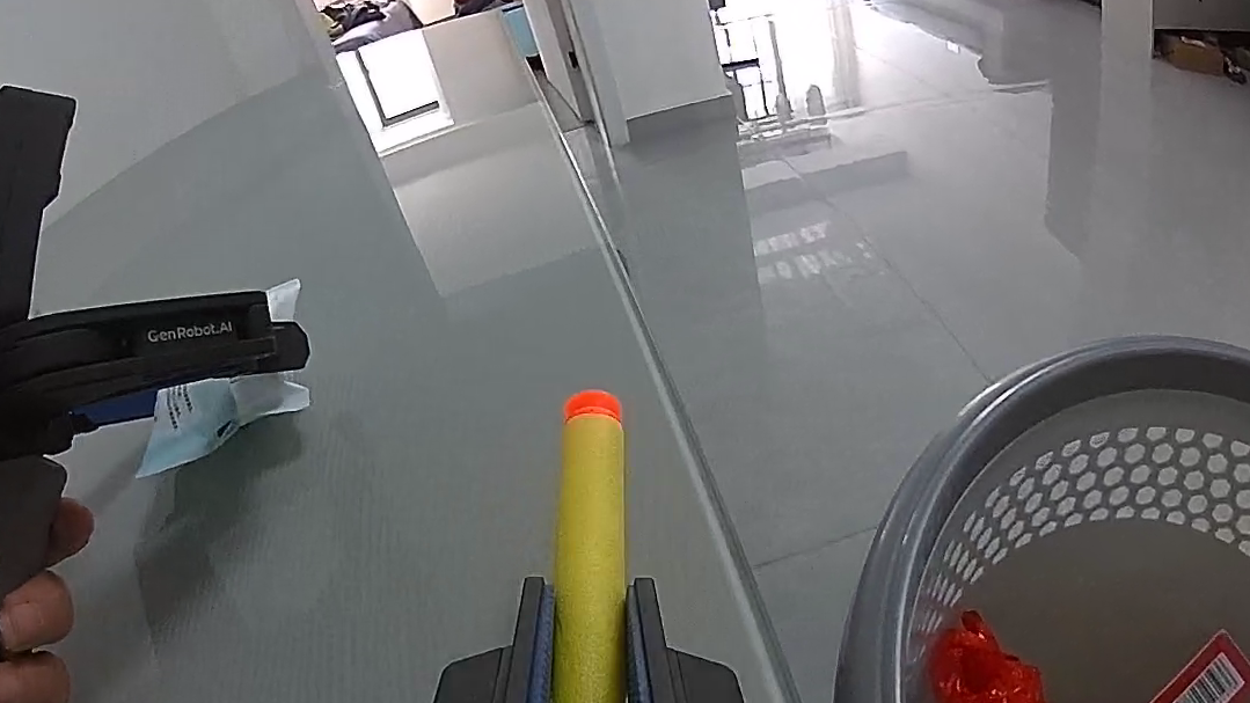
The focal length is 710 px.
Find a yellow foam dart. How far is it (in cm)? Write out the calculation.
Pixel: (590, 527)
Opposite edges: (555, 563), (626, 563)
Apparent span = 626 - 555 = 71 px
Real span ~ 1.3 cm
Depth = focal length * real span / apparent span = 710 * 1.3 / 71 = 13.0 cm
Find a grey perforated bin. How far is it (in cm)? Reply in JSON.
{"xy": [1124, 500], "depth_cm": 23.8}
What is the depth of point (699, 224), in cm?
176.2
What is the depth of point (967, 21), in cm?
259.3
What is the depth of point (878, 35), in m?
2.614
